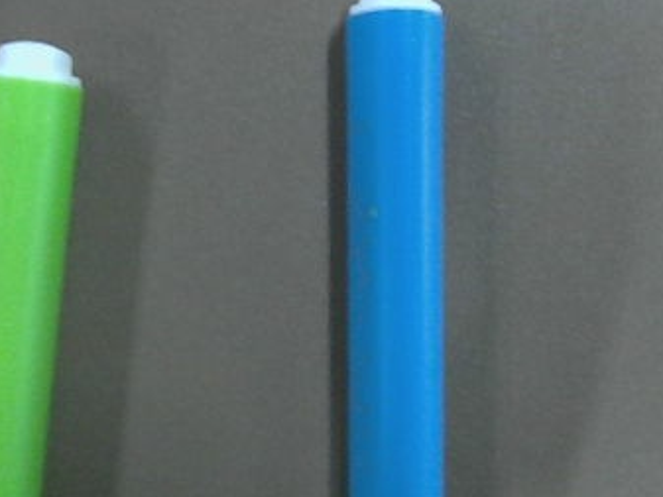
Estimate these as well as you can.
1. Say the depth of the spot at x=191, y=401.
158 mm
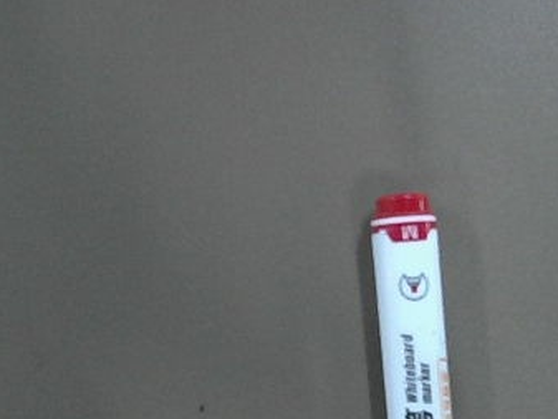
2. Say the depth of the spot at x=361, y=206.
187 mm
